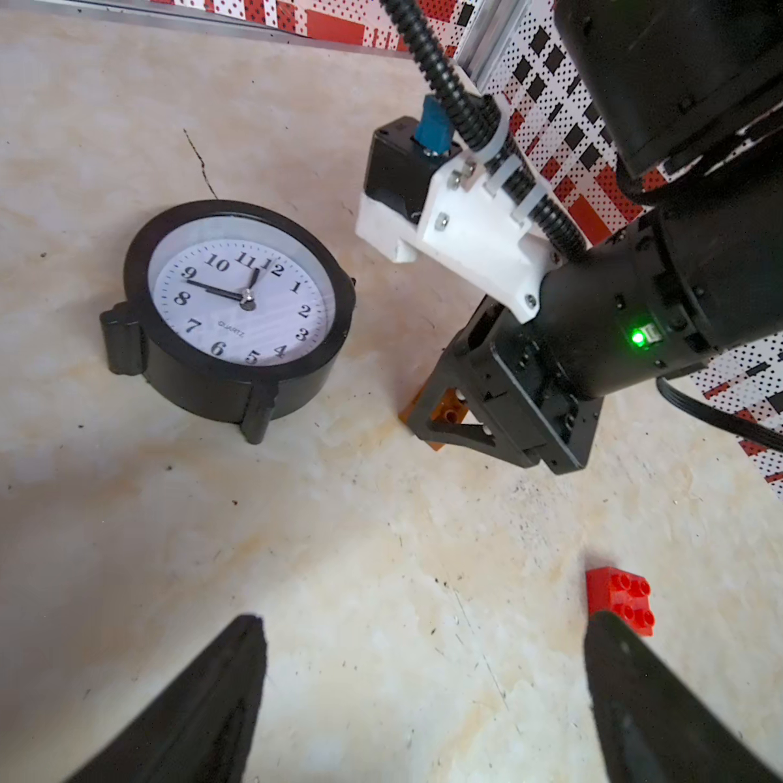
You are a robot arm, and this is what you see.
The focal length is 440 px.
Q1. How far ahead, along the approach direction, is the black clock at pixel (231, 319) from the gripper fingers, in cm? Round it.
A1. Around 15 cm to go.

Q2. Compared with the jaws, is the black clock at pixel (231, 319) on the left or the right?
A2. Easy: left.

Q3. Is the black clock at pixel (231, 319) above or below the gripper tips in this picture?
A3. In the picture, the black clock at pixel (231, 319) is above the gripper tips.

